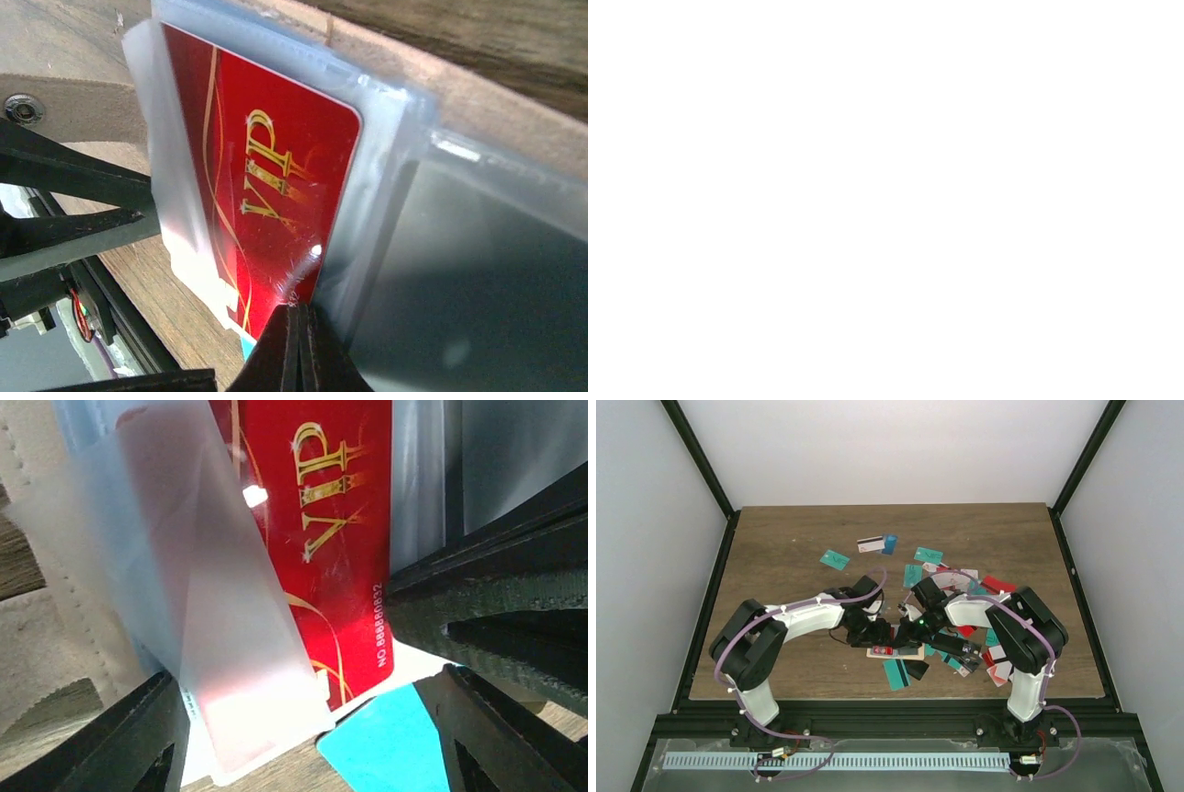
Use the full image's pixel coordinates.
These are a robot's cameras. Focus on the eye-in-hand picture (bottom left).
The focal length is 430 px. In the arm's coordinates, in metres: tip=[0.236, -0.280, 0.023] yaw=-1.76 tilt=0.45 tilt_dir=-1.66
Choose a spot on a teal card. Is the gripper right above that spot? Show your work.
Teal card: at (389, 748)
Going straight down, the gripper lands at: (293, 663)
Offset right in the image ≈ 0.038 m
Offset up in the image ≈ -0.055 m
Image right, in the arm's axes = (cos(yaw), sin(yaw)) = (cos(-1.76), sin(-1.76)) = (-0.188, -0.982)
Image up, in the arm's axes = (-sin(yaw), cos(yaw)) = (0.982, -0.188)
Move = offset right × image right + offset up × image up = 0.038 × (-0.188, -0.982) + (-0.055) × (0.982, -0.188) = (-0.061, -0.027) m
Goal = tip + move = (0.236, -0.280) + (-0.061, -0.027) = (0.175, -0.307) m
Distance to move = √((-0.061)² + (-0.027)²) = 0.067 m
Lined up (within 0.02 m)? 0.067 ≥ 0.02, so no
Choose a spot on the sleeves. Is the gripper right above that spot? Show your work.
Sleeves: at (218, 632)
Going straight down, the gripper lands at: (293, 663)
Offset right in the image ≈ -0.017 m
Offset up in the image ≈ 0.014 m
Image right, in the arm's axes = (cos(yaw), sin(yaw)) = (cos(-1.76), sin(-1.76)) = (-0.188, -0.982)
Image up, in the arm's axes = (-sin(yaw), cos(yaw)) = (0.982, -0.188)
Move = offset right × image right + offset up × image up = -0.017 × (-0.188, -0.982) + 0.014 × (0.982, -0.188) = (0.017, 0.014) m
Goal = tip + move = (0.236, -0.280) + (0.017, 0.014) = (0.253, -0.266) m
Distance to move = √(0.017² + 0.014²) = 0.022 m
Lined up (within 0.02 m)? 0.022 ≥ 0.02, so no
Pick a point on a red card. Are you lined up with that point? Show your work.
Red card: at (329, 488)
Going straight down, the gripper lands at: (293, 663)
Offset right in the image ≈ 0.010 m
Offset up in the image ≈ 0.042 m
Image right, in the arm's axes = (cos(yaw), sin(yaw)) = (cos(-1.76), sin(-1.76)) = (-0.188, -0.982)
Image up, in the arm's axes = (-sin(yaw), cos(yaw)) = (0.982, -0.188)
Move = offset right × image right + offset up × image up = 0.010 × (-0.188, -0.982) + 0.042 × (0.982, -0.188) = (0.039, -0.018) m
Goal = tip + move = (0.236, -0.280) + (0.039, -0.018) = (0.275, -0.298) m
Distance to move = √(0.039² + (-0.018)²) = 0.043 m
Lined up (within 0.02 m)? 0.043 ≥ 0.02, so no
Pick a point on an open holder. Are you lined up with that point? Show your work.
Open holder: at (20, 400)
Going straight down, the gripper lands at: (293, 663)
Offset right in the image ≈ -0.042 m
Offset up in the image ≈ 0.062 m
Image right, in the arm's axes = (cos(yaw), sin(yaw)) = (cos(-1.76), sin(-1.76)) = (-0.188, -0.982)
Image up, in the arm's axes = (-sin(yaw), cos(yaw)) = (0.982, -0.188)
Move = offset right × image right + offset up × image up = -0.042 × (-0.188, -0.982) + 0.062 × (0.982, -0.188) = (0.069, 0.030) m
Goal = tip + move = (0.236, -0.280) + (0.069, 0.030) = (0.305, -0.250) m
Distance to move = √(0.069² + 0.030²) = 0.075 m
Lined up (within 0.02 m)? 0.075 ≥ 0.02, so no
